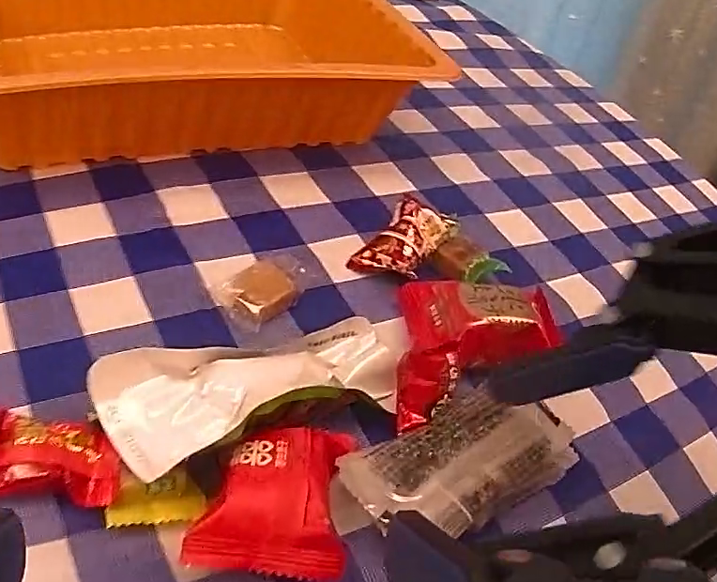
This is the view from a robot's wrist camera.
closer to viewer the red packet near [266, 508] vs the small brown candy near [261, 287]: the red packet
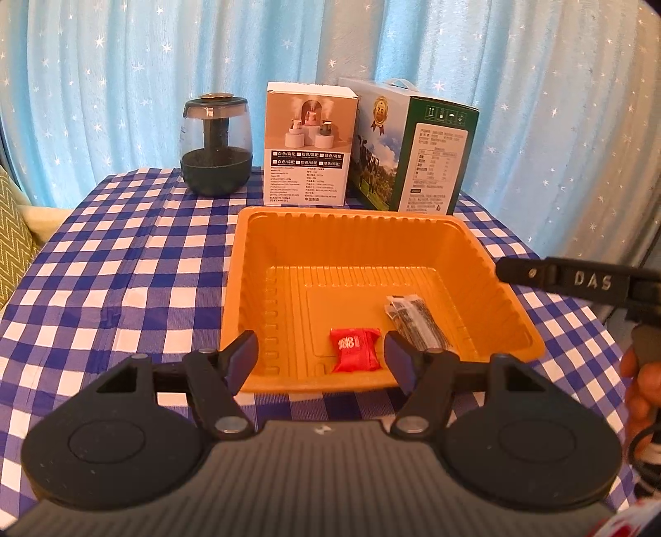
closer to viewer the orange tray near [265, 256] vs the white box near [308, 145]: the orange tray
